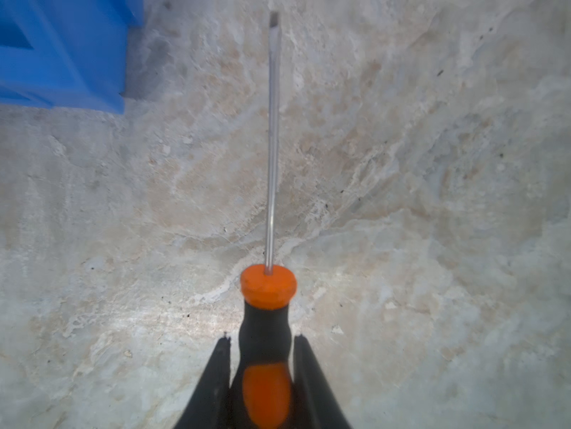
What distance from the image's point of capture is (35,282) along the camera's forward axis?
155mm

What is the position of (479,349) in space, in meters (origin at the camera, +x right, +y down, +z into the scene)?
(0.143, 0.094, 0.193)

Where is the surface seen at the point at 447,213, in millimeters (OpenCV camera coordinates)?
(115, -1, 184)

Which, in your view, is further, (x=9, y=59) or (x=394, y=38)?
(x=394, y=38)

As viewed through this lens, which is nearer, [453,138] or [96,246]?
[96,246]

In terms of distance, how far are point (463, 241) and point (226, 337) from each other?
0.184 metres

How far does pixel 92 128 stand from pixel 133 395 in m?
0.182

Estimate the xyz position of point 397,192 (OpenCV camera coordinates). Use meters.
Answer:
(0.079, -0.015, 0.179)

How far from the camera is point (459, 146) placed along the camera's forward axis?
18.1 centimetres

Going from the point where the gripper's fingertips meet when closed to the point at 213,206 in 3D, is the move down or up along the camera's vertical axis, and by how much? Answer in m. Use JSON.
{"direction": "up", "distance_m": 0.056}

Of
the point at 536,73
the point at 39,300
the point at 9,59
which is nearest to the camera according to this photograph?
the point at 9,59

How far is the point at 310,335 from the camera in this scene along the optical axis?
0.179 metres

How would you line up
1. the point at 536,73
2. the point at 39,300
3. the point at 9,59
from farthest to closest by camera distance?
the point at 536,73, the point at 39,300, the point at 9,59

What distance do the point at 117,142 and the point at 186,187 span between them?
0.054 m

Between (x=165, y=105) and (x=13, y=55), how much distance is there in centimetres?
7.4

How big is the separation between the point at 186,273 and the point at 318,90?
0.152 m

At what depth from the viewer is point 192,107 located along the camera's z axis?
159 mm

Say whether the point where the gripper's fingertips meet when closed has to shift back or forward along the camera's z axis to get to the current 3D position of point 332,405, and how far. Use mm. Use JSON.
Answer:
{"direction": "back", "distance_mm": 36}

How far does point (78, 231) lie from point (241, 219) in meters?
0.114

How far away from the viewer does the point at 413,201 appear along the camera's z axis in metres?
0.181

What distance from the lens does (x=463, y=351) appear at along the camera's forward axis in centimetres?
19.2

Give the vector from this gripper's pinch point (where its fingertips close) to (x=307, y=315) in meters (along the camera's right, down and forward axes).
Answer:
(0.025, 0.019, 0.085)

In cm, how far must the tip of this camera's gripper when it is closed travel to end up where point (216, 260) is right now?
8.7

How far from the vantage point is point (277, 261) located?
173mm

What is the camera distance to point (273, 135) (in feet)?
0.546

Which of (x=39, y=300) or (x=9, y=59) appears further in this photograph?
(x=39, y=300)

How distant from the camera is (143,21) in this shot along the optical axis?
0.151 metres
